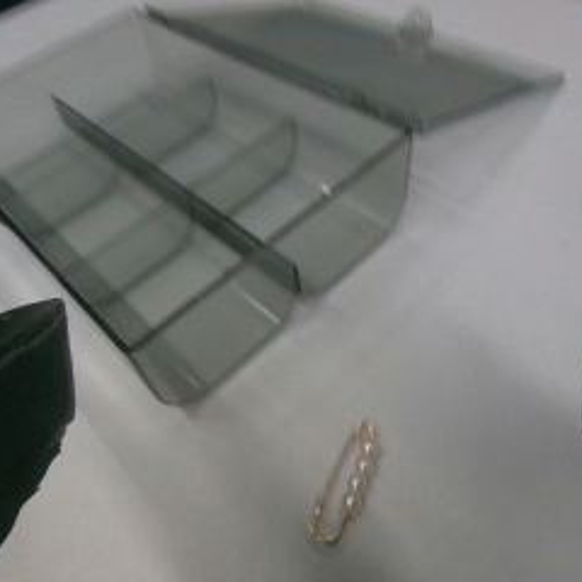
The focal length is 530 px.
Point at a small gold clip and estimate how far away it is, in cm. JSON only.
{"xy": [364, 435], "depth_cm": 16.5}
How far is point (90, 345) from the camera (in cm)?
20.1
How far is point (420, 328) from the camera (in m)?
0.186
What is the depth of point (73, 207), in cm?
24.9
